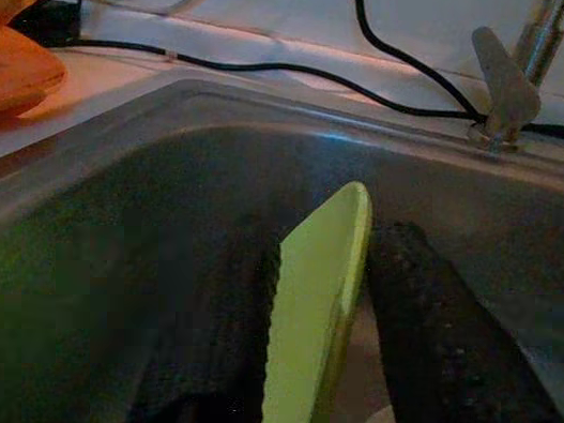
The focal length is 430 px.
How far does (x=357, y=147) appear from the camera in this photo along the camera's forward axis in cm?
32.3

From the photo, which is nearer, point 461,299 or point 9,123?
point 461,299

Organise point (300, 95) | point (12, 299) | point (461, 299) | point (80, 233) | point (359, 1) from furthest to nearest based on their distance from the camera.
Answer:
1. point (300, 95)
2. point (359, 1)
3. point (80, 233)
4. point (12, 299)
5. point (461, 299)

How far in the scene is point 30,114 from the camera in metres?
0.269

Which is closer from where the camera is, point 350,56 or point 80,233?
point 80,233

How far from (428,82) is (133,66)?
26.3cm

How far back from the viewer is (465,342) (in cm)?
6.2

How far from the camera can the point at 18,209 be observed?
18.8 centimetres

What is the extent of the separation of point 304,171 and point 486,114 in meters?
0.169

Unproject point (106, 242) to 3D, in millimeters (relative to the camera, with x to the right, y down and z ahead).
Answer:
(-97, 17, 241)

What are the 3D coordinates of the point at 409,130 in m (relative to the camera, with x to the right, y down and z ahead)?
(0.102, -0.065, 0.342)

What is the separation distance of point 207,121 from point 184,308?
25.7cm

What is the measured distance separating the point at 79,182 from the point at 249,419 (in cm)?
19.1

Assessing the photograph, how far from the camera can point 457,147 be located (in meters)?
0.329

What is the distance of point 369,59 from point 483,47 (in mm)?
111

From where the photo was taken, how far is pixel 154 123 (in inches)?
11.38

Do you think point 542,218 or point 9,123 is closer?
point 9,123

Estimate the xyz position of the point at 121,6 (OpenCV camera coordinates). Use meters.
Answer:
(-0.152, -0.194, 0.408)

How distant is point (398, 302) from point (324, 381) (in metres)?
0.021

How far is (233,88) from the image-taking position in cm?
36.3

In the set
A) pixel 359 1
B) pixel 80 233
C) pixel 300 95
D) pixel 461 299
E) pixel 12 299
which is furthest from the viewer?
pixel 300 95

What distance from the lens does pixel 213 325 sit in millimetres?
65

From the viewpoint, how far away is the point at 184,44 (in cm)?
41.1
